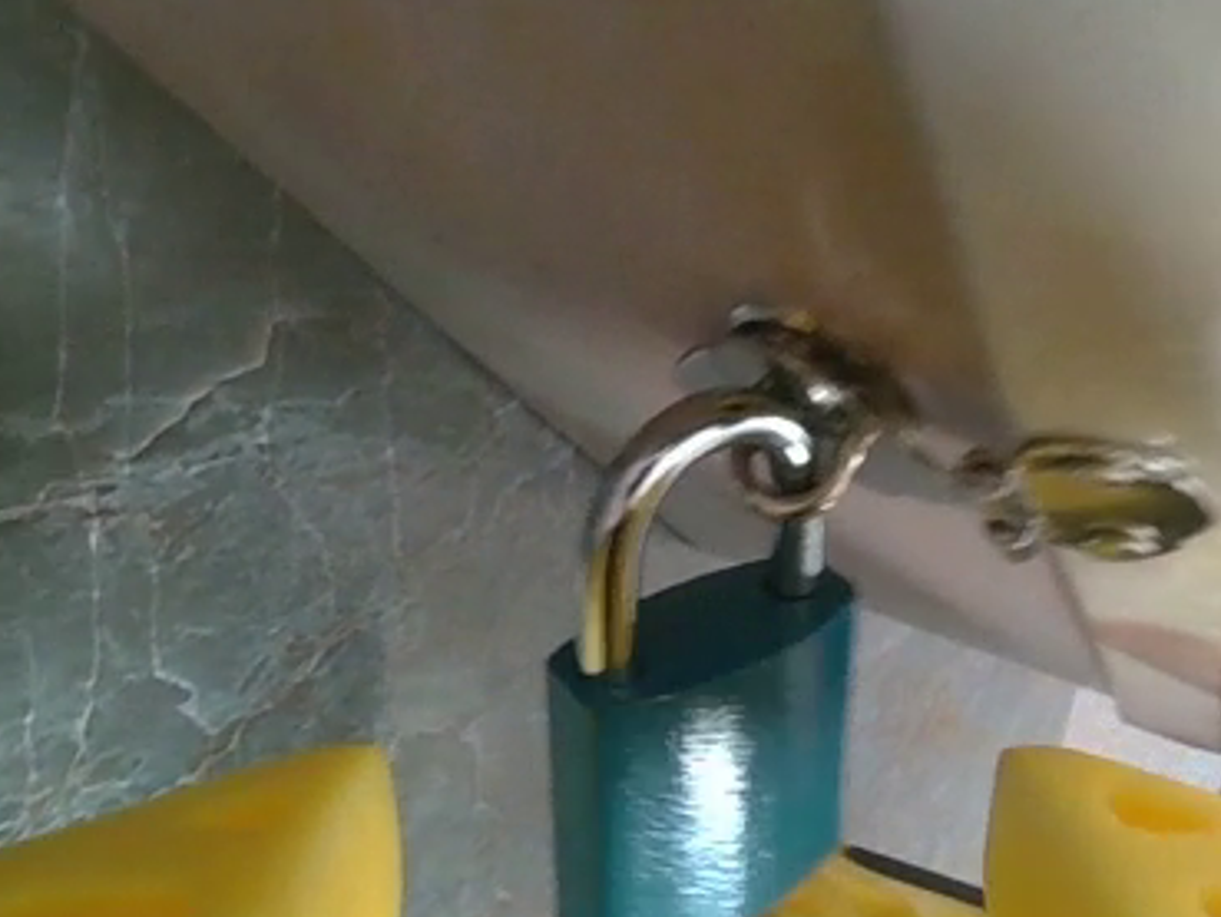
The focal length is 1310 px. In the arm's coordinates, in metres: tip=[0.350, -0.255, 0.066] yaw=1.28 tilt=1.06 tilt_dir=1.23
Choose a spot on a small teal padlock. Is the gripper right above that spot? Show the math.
Small teal padlock: at (699, 753)
Going straight down, the gripper lands at: (652, 792)
Gap right in the picture ≈ 0.001 m
Gap up in the picture ≈ 0.003 m
Picture right, in the arm's axes = (cos(yaw), sin(yaw)) = (cos(1.28), sin(1.28)) = (0.287, 0.958)
Picture up, in the arm's axes = (-sin(yaw), cos(yaw)) = (-0.958, 0.287)
Move = gap right · picture right + gap up · picture up = 0.001 · (0.287, 0.958) + 0.003 · (-0.958, 0.287) = (-0.003, 0.002) m
New position = tip + move = (0.350, -0.255) + (-0.003, 0.002) = (0.347, -0.253) m
Length of the move = √((-0.003)² + 0.002²) = 0.004 m
Lined up (within 0.02 m)? 0.004 < 0.02, so yes
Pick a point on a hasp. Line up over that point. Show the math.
Hasp: at (792, 398)
Going straight down, the gripper lands at: (652, 792)
Gap right in the picture ≈ 0.010 m
Gap up in the picture ≈ 0.029 m
Picture right, in the arm's axes = (cos(yaw), sin(yaw)) = (cos(1.28), sin(1.28)) = (0.287, 0.958)
Picture up, in the arm's axes = (-sin(yaw), cos(yaw)) = (-0.958, 0.287)
Move = gap right · picture right + gap up · picture up = 0.010 · (0.287, 0.958) + 0.029 · (-0.958, 0.287) = (-0.025, 0.018) m
New position = tip + move = (0.350, -0.255) + (-0.025, 0.018) = (0.325, -0.237) m
Length of the move = √((-0.025)² + 0.018²) = 0.031 m
Lined up before the move (within 0.02 m)? 0.031 ≥ 0.02, so no
